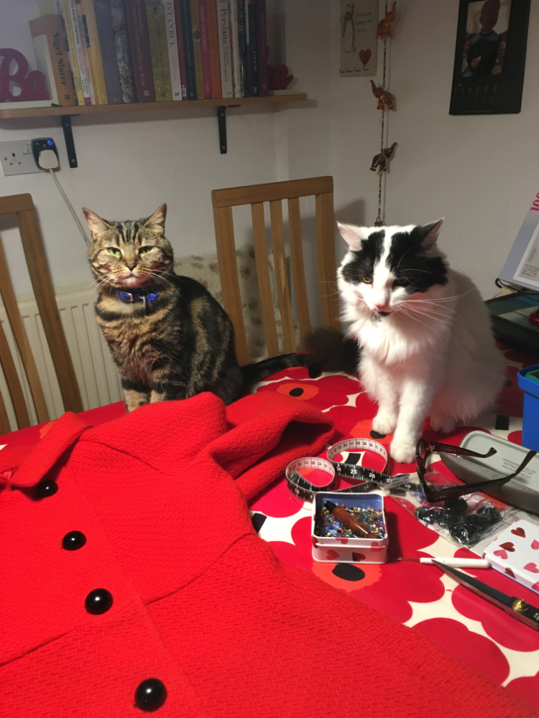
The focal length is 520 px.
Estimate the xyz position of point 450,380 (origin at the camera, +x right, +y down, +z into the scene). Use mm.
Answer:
(368, 45, 1067)

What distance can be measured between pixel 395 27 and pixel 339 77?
0.33m

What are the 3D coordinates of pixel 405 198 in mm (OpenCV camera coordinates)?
(514, -606, 1980)

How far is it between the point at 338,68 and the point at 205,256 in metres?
0.92

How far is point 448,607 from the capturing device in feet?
2.25

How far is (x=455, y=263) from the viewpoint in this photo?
1829mm

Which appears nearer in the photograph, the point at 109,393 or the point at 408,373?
the point at 408,373

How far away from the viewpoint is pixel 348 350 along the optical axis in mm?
1355

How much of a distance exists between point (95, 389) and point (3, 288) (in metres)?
0.79

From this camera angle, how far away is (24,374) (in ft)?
6.66

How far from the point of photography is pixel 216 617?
2.06ft

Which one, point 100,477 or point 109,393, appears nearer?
point 100,477

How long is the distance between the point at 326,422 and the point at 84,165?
4.68 ft

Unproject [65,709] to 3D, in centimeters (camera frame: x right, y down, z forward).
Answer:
(-21, 36, 54)

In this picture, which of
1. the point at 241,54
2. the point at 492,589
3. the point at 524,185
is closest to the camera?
the point at 492,589

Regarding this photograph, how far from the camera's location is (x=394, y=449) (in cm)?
100

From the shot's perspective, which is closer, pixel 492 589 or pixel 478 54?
pixel 492 589

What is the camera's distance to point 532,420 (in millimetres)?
938

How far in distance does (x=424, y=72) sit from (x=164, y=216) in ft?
3.51

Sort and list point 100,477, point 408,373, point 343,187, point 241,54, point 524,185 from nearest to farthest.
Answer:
point 100,477
point 408,373
point 524,185
point 241,54
point 343,187

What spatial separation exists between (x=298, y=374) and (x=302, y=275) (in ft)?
1.54

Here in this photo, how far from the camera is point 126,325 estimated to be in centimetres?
123

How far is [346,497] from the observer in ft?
2.76
